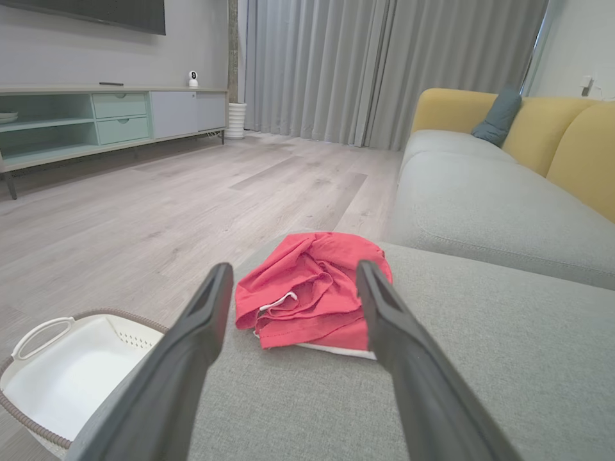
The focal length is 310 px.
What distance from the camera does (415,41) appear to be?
334.5cm

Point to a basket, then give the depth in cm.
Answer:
(68,371), 54.7 cm

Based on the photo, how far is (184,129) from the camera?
8.353ft

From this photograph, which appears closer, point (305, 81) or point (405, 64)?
point (405, 64)

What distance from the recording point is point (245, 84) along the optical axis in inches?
157.32

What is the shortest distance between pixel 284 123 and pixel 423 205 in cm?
351.1

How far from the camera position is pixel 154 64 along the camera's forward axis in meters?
2.527

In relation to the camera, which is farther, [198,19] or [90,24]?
[198,19]

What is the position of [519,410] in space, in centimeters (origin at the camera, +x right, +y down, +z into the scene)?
(17.4, 14.7, 25.0)

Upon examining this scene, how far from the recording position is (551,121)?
1.559 metres

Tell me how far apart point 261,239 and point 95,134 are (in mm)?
1324

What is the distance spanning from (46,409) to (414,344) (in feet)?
2.235

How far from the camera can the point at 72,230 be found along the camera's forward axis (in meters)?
1.229

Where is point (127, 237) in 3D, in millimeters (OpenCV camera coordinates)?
(-732, 27, 1228)

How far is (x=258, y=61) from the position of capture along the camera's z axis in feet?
12.666

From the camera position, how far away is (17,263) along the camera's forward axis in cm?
98.9

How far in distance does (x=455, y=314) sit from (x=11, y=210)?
72.15 inches

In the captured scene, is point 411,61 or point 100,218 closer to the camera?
point 100,218
